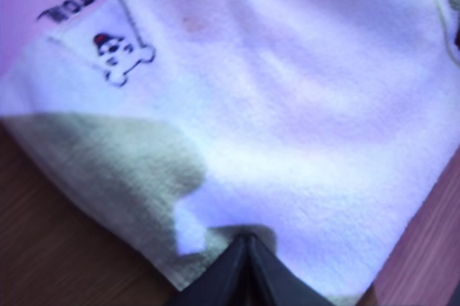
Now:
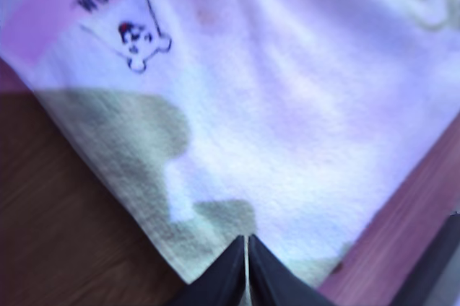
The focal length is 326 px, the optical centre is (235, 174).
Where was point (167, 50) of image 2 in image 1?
[151, 61]
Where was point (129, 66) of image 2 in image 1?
[107, 78]
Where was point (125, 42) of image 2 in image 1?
[101, 54]
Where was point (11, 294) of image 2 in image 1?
out of view
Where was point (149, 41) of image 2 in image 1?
[130, 52]
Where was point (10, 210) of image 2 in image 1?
out of view
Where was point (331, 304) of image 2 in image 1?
on the gripper
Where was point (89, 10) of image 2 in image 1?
[57, 20]
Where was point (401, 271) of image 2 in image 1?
[436, 303]
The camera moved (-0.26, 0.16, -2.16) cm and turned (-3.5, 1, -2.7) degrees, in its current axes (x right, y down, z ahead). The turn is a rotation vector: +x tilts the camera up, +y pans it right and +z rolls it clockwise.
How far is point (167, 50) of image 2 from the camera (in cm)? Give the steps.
Match in image 1: (151, 61)
Lens distortion: small
With the camera's turn undone = (151, 61) rotated by (3.5, -1, 2.7) degrees = (149, 33)
Shift in x = 149 - 167 = -18 px
Pixels from centre = 149 - 235 = -86 px
Depth = (focal length · move right - pixels from centre · move ahead) / shift = (326 · (-0.26) - (-86) · (-2.16)) / (-18) = (-84.76 - 185.76) / (-18) = -270.52 / (-18) = 15.0 cm
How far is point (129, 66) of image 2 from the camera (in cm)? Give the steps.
Match in image 1: (107, 78)
Lens distortion: small
With the camera's turn undone = (107, 78) rotated by (3.5, -1, 2.7) degrees = (103, 49)
Shift in x = 103 - 129 = -26 px
Pixels from centre = 103 - 235 = -132 px
Depth = (focal length · move right - pixels from centre · move ahead) / shift = (326 · (-0.26) - (-132) · (-2.16)) / (-26) = (-84.76 - 285.12) / (-26) = -369.88 / (-26) = 14.2 cm
